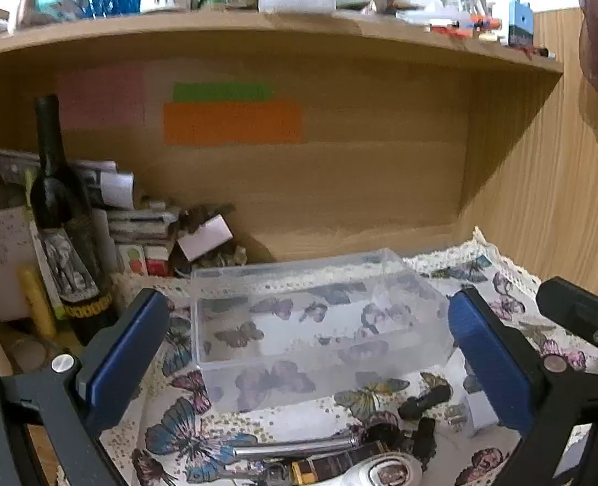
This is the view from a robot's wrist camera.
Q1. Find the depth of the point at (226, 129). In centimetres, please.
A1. around 46.6 centimetres

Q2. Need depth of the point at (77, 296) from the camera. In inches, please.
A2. around 12.3 inches

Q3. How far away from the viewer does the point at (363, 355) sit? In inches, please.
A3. around 11.6 inches

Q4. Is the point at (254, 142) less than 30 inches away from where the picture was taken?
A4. yes

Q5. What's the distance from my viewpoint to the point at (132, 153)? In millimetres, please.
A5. around 445 millimetres

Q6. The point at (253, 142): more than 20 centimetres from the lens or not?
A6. yes

